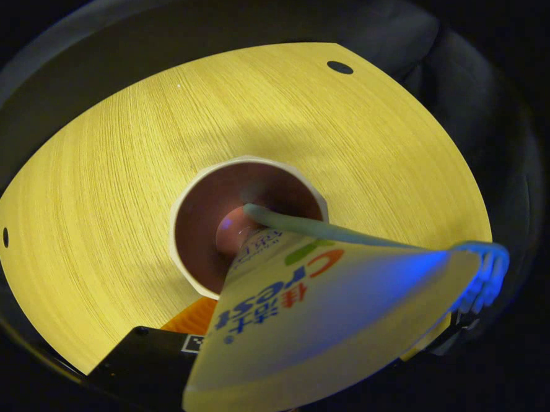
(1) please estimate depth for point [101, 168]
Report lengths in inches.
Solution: 7.1
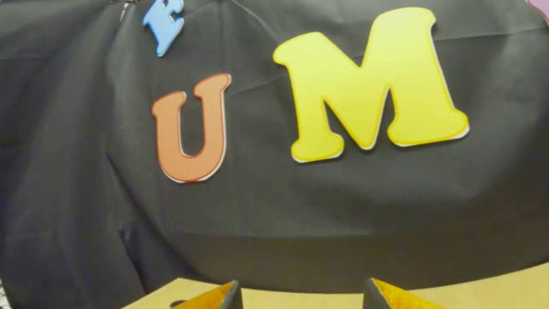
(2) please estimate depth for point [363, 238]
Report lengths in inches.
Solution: 20.4
